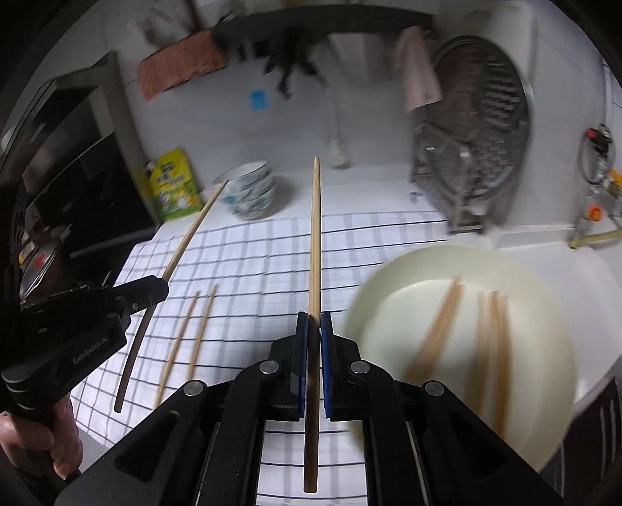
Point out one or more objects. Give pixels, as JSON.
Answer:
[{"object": "cream basin", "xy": [544, 295]}]

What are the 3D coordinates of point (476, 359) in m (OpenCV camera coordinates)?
(0.187, 0.107, 0.211)

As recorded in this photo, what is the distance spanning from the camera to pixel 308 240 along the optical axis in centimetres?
41.4

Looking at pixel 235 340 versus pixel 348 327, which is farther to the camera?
pixel 235 340

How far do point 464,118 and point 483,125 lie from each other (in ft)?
0.17

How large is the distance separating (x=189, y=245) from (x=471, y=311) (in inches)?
19.80

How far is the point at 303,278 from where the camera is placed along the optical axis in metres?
0.36

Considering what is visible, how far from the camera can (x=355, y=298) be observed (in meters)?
0.23

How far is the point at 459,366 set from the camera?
211mm

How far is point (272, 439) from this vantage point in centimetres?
20.5

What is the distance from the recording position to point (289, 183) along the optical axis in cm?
55.2

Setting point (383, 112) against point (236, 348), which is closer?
point (236, 348)

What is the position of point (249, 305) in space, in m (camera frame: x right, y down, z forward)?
(-0.091, 0.058, 0.337)

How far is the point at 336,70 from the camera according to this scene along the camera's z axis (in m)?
0.36

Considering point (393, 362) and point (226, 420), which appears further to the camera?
point (393, 362)

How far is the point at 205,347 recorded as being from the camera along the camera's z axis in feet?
0.96

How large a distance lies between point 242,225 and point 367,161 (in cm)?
32.6

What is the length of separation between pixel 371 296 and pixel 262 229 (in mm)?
256
